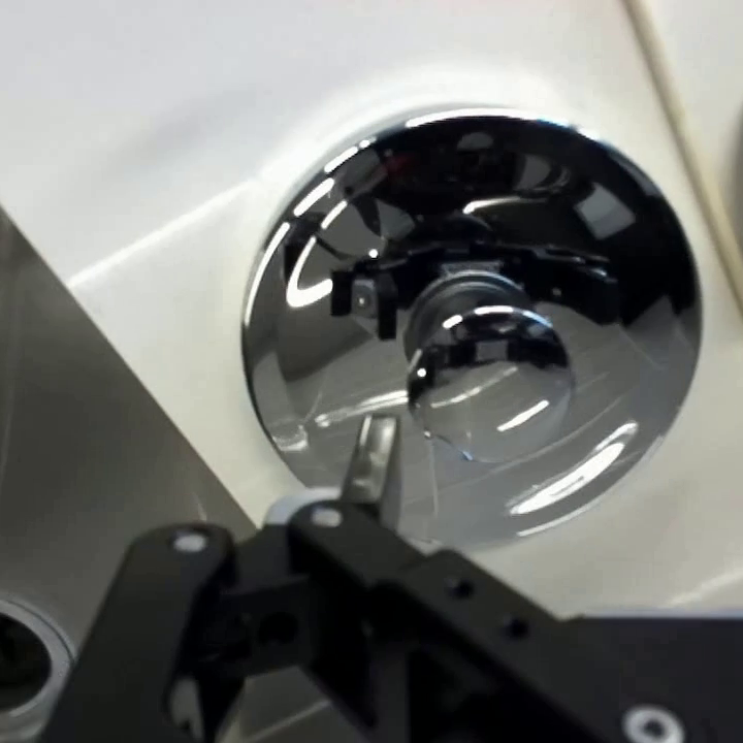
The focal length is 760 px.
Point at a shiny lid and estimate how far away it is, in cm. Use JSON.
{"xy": [630, 382], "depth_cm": 22.6}
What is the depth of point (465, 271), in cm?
20.0
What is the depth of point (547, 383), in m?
0.198
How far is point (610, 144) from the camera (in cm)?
19.5
